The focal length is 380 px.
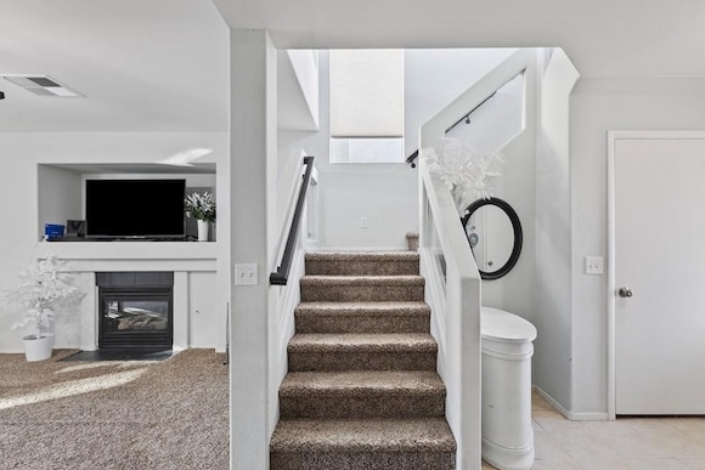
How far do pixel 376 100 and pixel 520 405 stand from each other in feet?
11.4

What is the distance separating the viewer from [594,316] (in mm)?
2766

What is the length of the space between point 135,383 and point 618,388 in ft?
13.1

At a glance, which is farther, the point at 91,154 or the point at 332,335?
the point at 91,154

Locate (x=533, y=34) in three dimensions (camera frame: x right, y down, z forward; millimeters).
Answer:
(989, -1095, 2090)

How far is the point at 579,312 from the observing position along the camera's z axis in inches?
109

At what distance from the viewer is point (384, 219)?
4.46 m

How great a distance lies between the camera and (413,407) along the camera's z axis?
89.5 inches

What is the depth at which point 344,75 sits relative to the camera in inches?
175

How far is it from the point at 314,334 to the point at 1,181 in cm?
434

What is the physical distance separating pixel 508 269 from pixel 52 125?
195 inches

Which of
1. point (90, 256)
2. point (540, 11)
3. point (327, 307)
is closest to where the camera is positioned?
point (540, 11)

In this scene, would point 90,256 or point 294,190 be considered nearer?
point 294,190

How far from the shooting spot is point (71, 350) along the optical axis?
4581mm

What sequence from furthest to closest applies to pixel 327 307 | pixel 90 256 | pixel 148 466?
pixel 90 256, pixel 327 307, pixel 148 466

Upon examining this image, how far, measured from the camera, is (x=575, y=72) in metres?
2.70

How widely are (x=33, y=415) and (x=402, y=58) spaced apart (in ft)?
15.5

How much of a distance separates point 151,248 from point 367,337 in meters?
3.07

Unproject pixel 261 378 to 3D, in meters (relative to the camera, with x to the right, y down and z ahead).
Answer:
(-0.48, 0.77, 2.07)

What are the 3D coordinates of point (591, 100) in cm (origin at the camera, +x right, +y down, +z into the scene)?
(177, -100, 280)

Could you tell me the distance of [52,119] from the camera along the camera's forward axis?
161 inches

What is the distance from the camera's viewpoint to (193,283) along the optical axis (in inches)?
181
